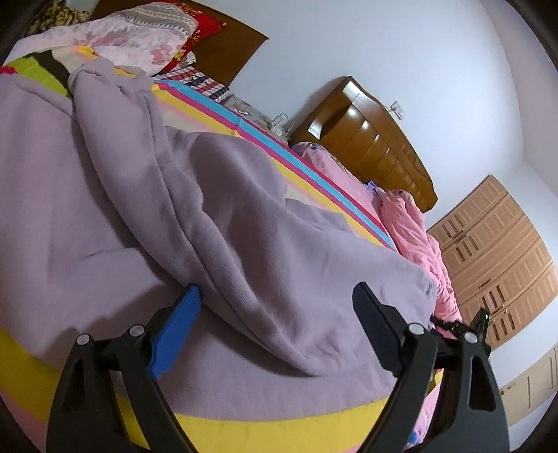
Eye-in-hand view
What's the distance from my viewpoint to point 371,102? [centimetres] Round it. 132
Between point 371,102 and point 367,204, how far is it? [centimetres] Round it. 82
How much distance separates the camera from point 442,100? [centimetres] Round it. 131
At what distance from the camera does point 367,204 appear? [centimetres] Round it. 130
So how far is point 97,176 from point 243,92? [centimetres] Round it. 150
